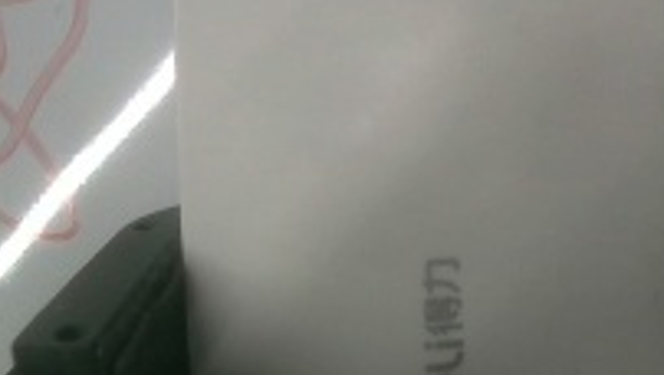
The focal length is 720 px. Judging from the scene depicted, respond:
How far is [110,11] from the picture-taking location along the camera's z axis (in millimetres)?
110

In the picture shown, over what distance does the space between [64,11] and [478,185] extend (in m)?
0.068

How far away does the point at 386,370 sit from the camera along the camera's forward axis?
83 millimetres

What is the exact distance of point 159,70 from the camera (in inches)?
4.33

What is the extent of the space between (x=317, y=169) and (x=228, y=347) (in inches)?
0.93

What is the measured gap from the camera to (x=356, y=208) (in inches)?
3.32

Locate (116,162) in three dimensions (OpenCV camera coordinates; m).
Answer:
(-0.032, -0.004, 0.111)

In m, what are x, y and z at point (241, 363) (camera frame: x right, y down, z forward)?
(-0.011, 0.021, 0.085)

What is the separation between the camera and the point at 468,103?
8.4 centimetres

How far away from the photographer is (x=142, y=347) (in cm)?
7.5

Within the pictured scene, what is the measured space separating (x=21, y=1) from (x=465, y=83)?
0.227 ft

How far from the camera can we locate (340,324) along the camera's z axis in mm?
84

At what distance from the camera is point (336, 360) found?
0.084 m

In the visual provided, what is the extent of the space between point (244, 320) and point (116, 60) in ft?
0.158

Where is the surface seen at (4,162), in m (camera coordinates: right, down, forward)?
(-0.049, -0.004, 0.111)

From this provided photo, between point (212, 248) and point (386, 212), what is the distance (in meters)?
0.021

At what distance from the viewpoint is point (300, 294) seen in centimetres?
8.4
